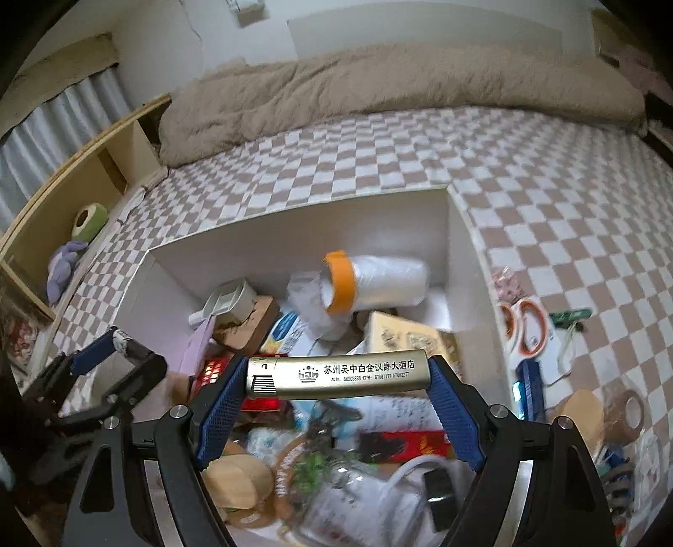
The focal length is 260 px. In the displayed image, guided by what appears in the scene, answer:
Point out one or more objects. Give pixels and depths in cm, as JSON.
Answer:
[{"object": "gold lighter", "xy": [339, 377], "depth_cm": 10.5}, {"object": "checkered sheet", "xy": [421, 168], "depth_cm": 39.1}]

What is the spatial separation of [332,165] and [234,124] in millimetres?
473

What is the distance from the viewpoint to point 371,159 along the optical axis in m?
0.441

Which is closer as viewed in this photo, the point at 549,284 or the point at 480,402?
the point at 480,402

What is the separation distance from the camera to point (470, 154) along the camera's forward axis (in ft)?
1.294

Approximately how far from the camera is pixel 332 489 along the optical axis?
0.452 feet

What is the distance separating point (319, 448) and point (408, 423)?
0.065 m

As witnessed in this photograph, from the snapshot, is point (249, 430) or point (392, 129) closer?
point (249, 430)

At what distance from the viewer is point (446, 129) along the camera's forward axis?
0.477 m

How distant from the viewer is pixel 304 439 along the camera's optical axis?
166 mm

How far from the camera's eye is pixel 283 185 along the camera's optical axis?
45.4 cm

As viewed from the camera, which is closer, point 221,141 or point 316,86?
point 316,86

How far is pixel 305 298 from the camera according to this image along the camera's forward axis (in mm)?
215

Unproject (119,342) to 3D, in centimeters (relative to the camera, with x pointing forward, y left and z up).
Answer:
(14.5, 17.1, -4.2)

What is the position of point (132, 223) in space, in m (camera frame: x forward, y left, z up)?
(0.564, 0.605, 0.194)

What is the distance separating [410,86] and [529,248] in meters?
0.593

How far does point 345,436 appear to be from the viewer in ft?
0.525

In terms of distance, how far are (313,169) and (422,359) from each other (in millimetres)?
452
